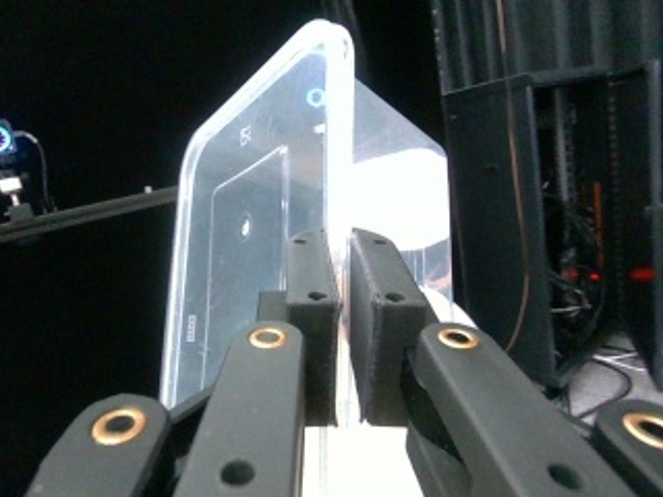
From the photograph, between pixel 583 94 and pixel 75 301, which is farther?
pixel 583 94

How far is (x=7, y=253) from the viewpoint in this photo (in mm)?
964

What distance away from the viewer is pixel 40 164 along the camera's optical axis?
1.00 metres

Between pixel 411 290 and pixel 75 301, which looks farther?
pixel 75 301

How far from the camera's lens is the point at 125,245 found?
3.717 ft

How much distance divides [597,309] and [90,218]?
1.91 m

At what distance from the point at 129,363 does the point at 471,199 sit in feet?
3.94

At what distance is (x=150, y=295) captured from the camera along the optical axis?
1.18m

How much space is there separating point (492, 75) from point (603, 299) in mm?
1096

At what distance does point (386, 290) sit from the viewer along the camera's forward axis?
0.08 metres

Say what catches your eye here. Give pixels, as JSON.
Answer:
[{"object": "clear container", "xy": [268, 218]}]

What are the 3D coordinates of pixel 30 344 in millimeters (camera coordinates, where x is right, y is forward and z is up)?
(-716, 1006, -230)

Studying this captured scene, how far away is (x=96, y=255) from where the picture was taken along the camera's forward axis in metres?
1.09

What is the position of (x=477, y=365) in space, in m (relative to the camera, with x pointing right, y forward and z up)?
(0.022, 0.069, -0.017)

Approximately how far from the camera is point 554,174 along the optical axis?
201.9 centimetres

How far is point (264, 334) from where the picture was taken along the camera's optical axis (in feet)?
0.24

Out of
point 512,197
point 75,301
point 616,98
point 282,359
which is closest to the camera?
point 282,359

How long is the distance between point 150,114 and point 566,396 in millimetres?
1699
